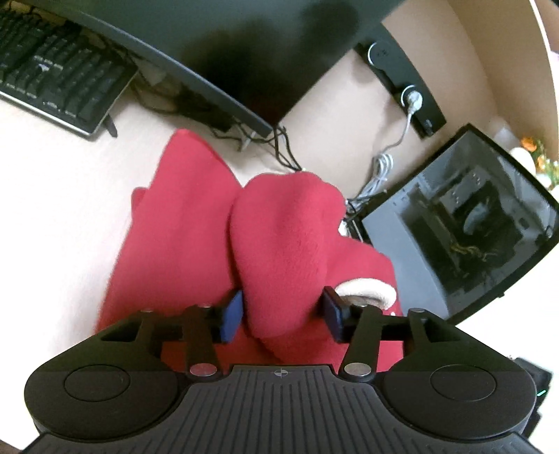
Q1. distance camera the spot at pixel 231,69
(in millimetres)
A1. approximately 247 millimetres

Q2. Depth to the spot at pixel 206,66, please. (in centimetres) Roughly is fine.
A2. approximately 24 centimetres

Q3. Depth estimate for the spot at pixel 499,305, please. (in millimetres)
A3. approximately 351 millimetres

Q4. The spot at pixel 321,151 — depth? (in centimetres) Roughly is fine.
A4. approximately 57 centimetres

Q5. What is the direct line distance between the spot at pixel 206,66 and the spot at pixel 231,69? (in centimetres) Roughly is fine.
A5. approximately 3 centimetres

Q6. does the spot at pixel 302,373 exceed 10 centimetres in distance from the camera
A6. no

